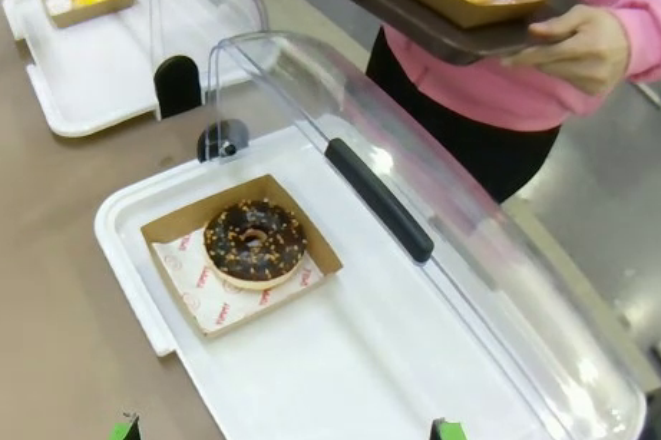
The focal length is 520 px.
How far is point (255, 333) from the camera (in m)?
0.457
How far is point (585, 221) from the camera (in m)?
1.780
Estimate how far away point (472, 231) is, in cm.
30.4
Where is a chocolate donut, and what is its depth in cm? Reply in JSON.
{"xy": [254, 240], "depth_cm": 47.7}
